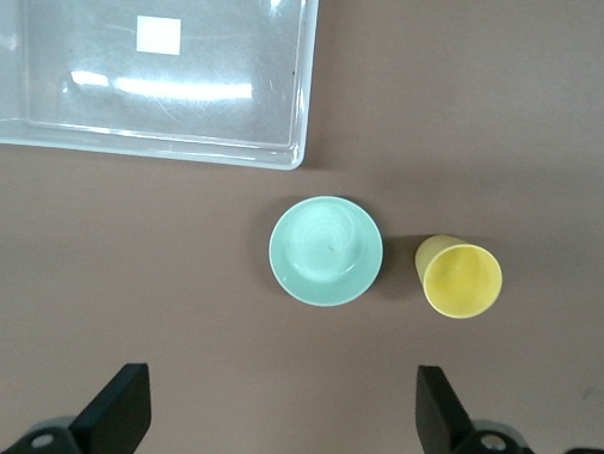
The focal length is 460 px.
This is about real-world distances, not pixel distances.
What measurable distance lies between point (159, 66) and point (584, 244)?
20.40 inches

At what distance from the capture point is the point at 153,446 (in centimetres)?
59.1

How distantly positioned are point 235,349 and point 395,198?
0.857 feet

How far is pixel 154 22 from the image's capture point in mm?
481

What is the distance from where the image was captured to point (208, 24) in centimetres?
48.1

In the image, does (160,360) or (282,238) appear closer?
(282,238)

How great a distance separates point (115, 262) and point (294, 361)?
241 mm

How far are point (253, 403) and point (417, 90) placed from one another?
418 millimetres

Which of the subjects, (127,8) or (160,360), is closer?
(127,8)

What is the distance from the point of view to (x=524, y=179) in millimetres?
513

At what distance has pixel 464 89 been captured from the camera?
1.617 ft

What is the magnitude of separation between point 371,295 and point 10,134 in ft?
1.375

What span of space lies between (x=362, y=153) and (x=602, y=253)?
30.7cm

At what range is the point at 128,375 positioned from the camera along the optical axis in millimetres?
141

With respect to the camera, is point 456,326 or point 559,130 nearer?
point 559,130

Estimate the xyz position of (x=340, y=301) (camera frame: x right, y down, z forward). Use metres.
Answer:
(0.042, 0.081, 0.503)

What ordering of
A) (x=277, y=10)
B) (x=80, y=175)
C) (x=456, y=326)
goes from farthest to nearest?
(x=456, y=326)
(x=80, y=175)
(x=277, y=10)

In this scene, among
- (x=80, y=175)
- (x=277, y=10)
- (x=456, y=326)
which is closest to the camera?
(x=277, y=10)

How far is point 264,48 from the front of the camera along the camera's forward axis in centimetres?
48.6

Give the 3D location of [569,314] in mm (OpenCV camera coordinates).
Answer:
(322, 105, 547)

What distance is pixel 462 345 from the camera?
558mm

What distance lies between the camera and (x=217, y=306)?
550 millimetres

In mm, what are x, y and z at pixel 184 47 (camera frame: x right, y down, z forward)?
(-124, -190, 486)
